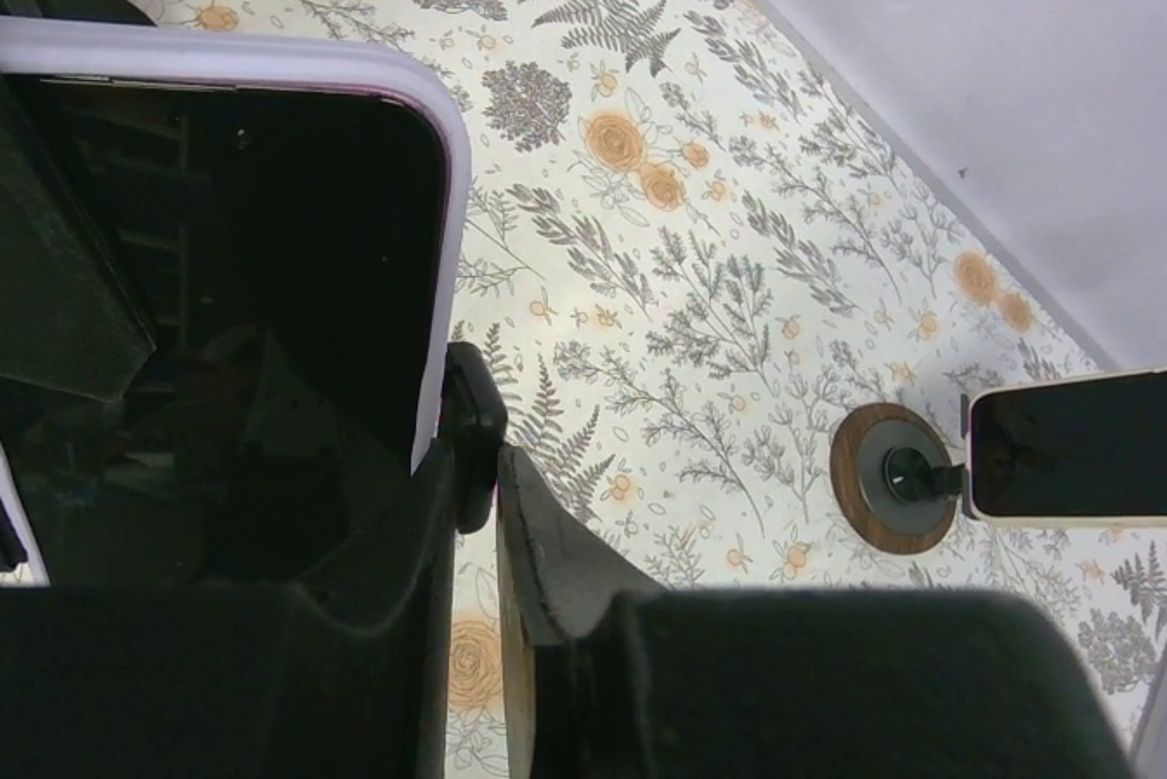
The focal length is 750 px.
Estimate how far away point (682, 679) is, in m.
0.033
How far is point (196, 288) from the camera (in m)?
0.109
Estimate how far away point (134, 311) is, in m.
0.106
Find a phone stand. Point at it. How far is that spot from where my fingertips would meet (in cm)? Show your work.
Where the fingertips would meet: at (479, 463), depth ≈ 14.9 cm
Phone stand: at (892, 471), depth ≈ 45.6 cm
Ahead = object depth - fingertip depth = 45.6 - 14.9 = 30.7 cm
Right of the fingertips ≈ 25.1 cm
Down from the fingertips ≈ 4.3 cm
Distance = sqrt(ahead^2 + right^2 + down^2) = sqrt(30.7^2 + 25.1^2 + 4.3^2) = 39.9 cm
